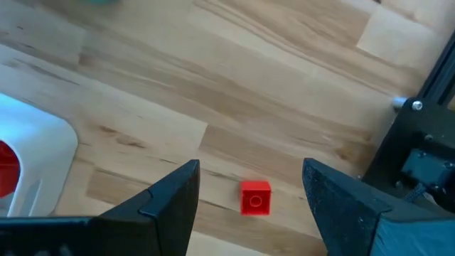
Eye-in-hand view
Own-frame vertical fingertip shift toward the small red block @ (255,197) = down
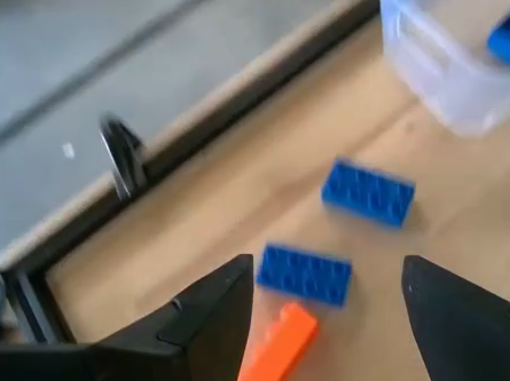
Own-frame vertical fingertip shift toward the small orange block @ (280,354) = down
